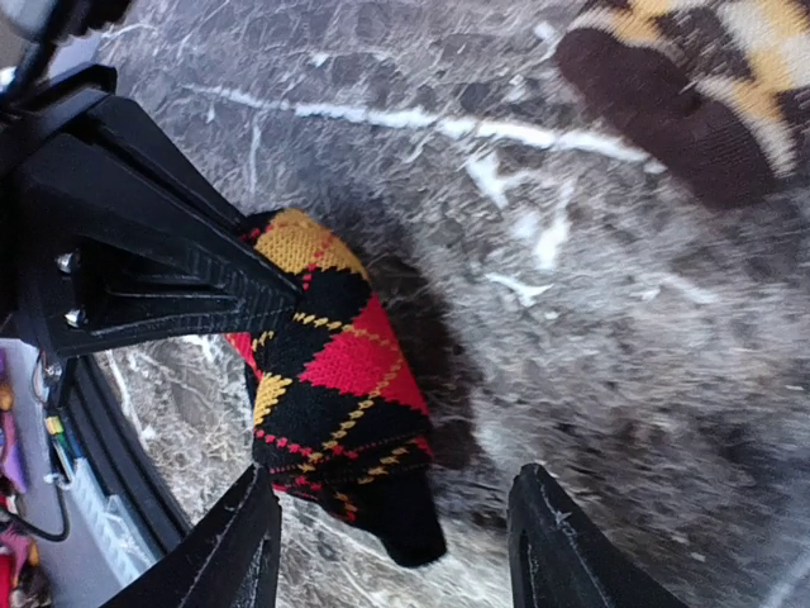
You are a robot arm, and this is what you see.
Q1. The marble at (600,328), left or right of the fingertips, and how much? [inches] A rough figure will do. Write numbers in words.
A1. Two inches right.

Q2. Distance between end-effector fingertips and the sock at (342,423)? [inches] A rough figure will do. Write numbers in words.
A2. One inch.

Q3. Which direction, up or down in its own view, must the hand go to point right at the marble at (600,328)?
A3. Up.

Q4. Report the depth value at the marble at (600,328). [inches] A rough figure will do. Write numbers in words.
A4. Four inches.

